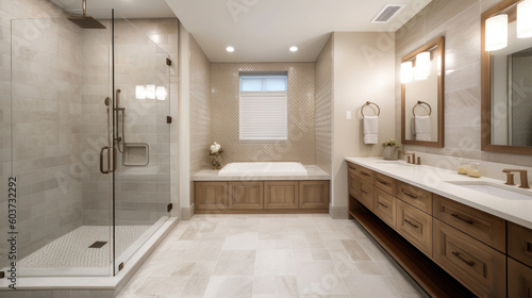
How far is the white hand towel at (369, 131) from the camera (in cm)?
306.8
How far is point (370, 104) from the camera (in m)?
3.160
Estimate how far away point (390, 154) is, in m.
2.896
